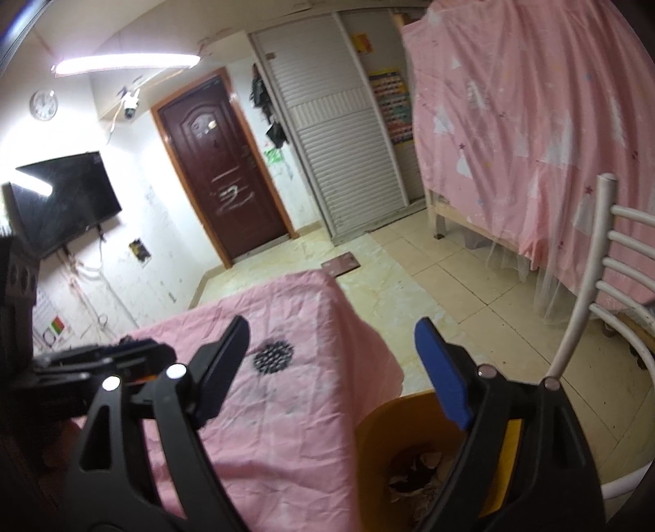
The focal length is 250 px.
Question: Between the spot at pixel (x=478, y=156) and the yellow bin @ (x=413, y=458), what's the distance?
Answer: 1.24 m

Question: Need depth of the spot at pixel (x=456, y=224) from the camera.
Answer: 1.62 m

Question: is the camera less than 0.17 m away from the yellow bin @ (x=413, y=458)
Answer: No

